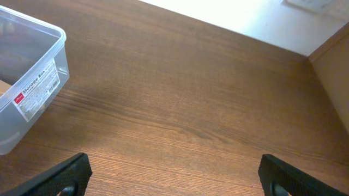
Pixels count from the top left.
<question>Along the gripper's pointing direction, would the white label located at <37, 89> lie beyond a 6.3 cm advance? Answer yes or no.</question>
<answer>Yes</answer>
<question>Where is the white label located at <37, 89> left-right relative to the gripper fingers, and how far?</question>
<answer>Left 18.8 cm</answer>
